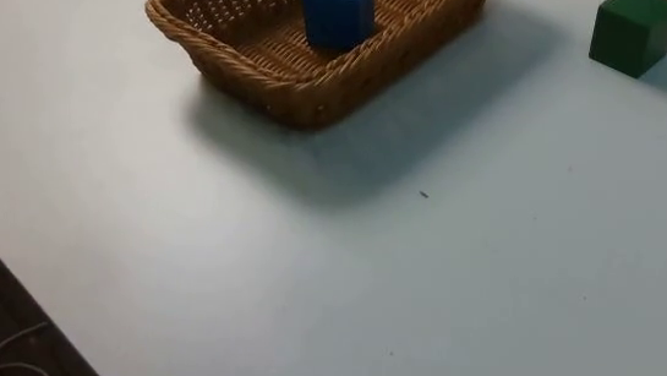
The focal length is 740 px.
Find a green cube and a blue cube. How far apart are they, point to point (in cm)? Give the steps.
Green cube: at (638, 20), depth: about 60.7 cm
Blue cube: at (338, 3), depth: about 61.9 cm
Difference across the image: about 24.4 cm
Depth difference = 61.9 - 60.7 = 1.2 cm
Straight-line distance = sqrt(difference across the image^2 + depth difference^2) = sqrt(24.4^2 + 1.2^2) = 24.4 cm
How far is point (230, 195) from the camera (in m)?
0.552
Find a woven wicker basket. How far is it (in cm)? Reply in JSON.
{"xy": [233, 11], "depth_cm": 66.7}
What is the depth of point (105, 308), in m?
0.485
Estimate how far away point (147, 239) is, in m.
0.525
